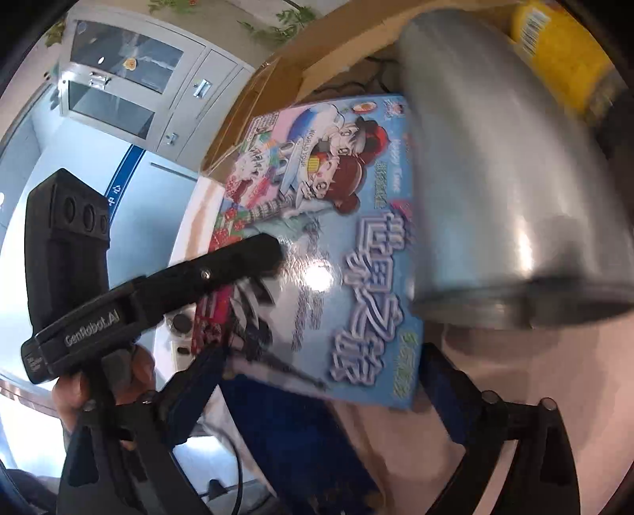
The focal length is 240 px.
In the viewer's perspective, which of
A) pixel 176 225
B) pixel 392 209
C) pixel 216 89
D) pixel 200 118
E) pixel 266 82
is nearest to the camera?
pixel 392 209

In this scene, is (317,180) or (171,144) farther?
(171,144)

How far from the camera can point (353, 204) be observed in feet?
0.379

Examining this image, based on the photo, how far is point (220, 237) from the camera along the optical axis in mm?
153

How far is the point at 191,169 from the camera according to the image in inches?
51.12

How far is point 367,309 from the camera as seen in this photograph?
101 millimetres

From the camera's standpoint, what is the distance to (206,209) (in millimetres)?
427

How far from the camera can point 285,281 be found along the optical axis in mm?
122

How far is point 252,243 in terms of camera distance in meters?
0.122

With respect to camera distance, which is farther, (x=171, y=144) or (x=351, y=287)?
(x=171, y=144)

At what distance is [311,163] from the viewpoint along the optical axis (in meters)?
0.134

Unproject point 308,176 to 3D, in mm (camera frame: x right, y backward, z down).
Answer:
(-4, -132, -55)

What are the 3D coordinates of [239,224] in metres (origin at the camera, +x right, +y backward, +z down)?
(-0.048, -0.148, -0.031)

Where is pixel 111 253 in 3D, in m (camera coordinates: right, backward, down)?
(-1.214, -1.073, -0.111)

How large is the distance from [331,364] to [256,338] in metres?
0.043

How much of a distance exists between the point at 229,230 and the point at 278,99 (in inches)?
12.04

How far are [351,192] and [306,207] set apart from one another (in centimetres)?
2.6

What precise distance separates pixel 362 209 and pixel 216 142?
0.331 meters

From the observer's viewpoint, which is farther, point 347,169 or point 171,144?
point 171,144

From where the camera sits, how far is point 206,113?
859mm

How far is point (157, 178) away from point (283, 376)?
163.0 cm

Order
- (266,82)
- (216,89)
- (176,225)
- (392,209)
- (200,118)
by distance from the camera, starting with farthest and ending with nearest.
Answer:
1. (176,225)
2. (200,118)
3. (216,89)
4. (266,82)
5. (392,209)

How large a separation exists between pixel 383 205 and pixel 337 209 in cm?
2.3
